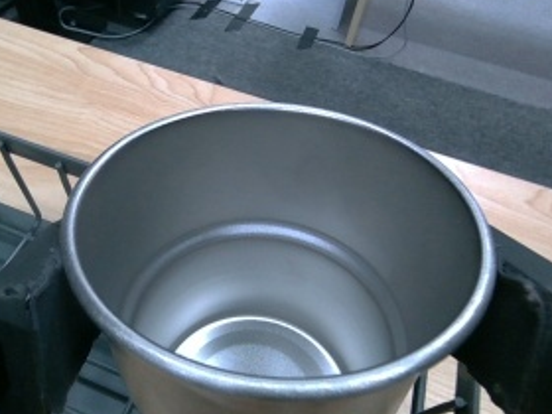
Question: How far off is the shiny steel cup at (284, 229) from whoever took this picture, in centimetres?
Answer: It's roughly 11.7 centimetres from the lens.

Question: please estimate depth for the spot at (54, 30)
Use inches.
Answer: I'd say 54.6 inches.

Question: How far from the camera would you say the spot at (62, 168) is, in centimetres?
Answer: Close to 15.7 centimetres.

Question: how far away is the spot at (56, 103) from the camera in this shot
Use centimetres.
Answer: Its depth is about 31.1 centimetres.

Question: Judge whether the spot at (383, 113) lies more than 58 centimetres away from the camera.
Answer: Yes.

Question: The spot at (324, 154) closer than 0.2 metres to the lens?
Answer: Yes.

